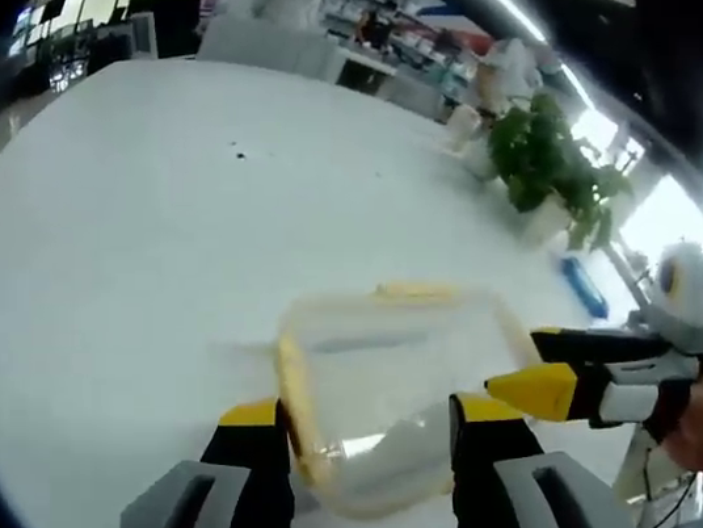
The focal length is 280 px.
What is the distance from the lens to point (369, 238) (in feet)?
0.97

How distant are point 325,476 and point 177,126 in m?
0.43

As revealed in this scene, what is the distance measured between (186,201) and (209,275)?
0.09 metres

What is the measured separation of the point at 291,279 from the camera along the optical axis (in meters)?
0.22

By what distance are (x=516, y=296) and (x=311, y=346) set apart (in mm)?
314

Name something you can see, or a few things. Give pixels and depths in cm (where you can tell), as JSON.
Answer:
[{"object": "potted plant", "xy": [555, 164], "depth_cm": 39.3}, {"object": "clear container", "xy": [384, 394]}, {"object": "window", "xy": [666, 210]}]

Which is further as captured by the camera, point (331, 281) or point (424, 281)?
point (424, 281)

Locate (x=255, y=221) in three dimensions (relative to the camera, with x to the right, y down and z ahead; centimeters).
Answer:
(-9.1, -4.0, 24.8)

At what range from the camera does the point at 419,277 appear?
11.29 inches

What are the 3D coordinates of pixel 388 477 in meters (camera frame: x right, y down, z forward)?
(0.019, 0.125, 0.127)

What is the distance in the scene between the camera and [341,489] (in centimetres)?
11.7

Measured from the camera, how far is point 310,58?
711 mm

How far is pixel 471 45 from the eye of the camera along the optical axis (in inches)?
130.06

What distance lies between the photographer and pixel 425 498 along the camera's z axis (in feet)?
0.41

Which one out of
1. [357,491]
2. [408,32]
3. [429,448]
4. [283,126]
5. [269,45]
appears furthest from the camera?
[408,32]

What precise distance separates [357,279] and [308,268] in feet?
0.15

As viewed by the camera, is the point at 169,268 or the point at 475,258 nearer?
the point at 169,268

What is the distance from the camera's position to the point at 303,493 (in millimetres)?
115
